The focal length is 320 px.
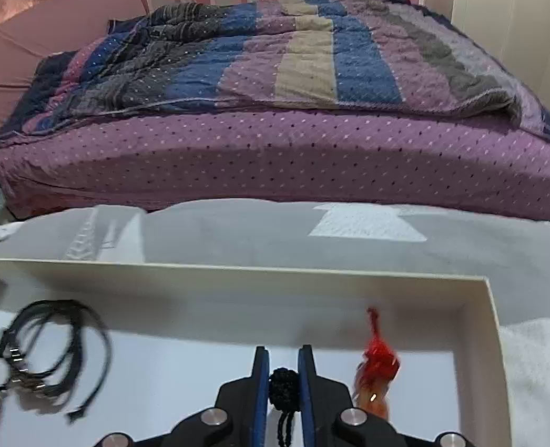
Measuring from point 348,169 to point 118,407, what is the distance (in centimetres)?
73.0

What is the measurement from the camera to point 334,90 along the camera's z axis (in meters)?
0.772

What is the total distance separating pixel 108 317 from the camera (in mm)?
160

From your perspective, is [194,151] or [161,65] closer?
[194,151]

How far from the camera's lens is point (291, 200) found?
86.8 cm

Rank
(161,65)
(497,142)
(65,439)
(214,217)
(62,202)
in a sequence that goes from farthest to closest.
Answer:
(161,65), (62,202), (497,142), (214,217), (65,439)

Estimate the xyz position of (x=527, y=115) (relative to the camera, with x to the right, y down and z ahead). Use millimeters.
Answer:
(734, -355, 705)

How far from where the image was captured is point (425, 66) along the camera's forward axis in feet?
2.810

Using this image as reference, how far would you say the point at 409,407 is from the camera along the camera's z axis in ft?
0.398

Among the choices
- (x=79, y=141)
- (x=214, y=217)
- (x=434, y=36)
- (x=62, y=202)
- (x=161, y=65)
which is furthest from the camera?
(x=434, y=36)

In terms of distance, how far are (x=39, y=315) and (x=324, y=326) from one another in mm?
177

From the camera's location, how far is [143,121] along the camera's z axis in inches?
33.41

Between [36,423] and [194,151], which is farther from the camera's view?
[194,151]

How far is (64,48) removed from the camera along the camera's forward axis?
1.376 metres

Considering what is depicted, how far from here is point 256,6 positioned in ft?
5.527

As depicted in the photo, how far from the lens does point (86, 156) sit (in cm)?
84.6

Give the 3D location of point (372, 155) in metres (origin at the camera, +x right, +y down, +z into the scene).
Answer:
(0.230, -0.167, 0.739)

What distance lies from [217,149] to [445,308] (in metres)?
0.725

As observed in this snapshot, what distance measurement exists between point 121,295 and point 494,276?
0.708 ft

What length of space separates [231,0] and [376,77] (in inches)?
78.04

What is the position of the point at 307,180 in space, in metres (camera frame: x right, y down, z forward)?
(0.082, -0.110, 0.816)

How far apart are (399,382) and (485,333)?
0.047m

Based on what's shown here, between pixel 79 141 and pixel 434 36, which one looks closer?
pixel 79 141
